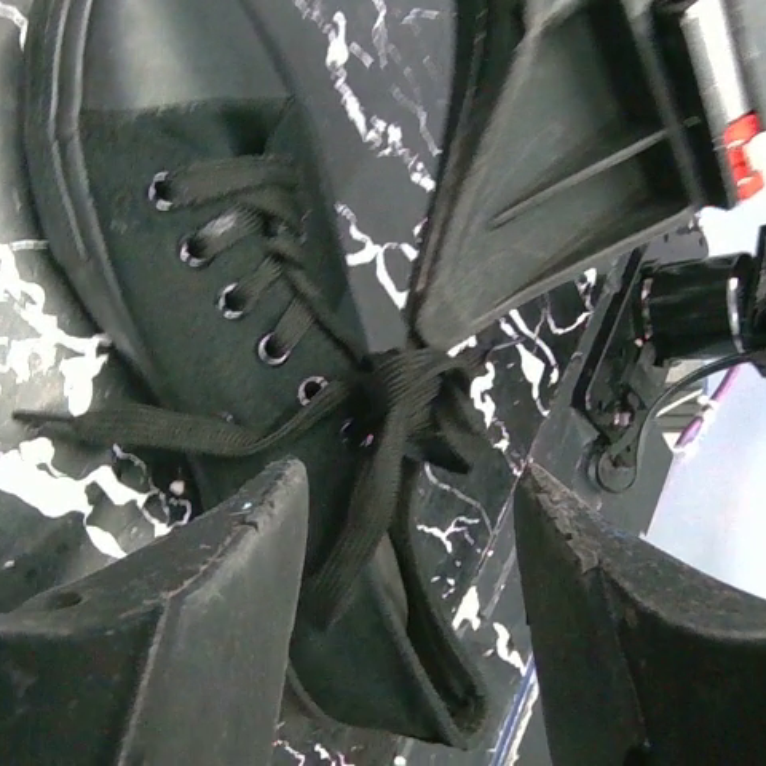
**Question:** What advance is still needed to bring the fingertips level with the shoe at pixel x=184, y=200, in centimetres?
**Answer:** 6.7

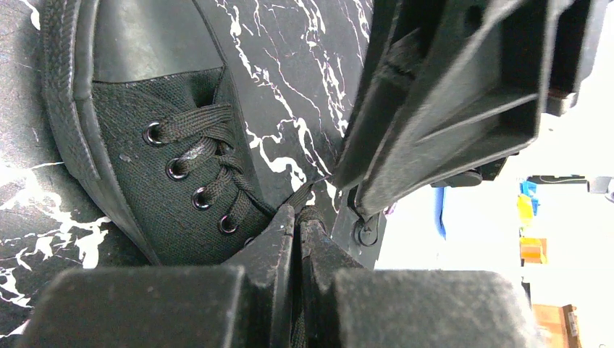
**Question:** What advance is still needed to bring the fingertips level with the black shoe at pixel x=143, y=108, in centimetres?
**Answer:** 1.0

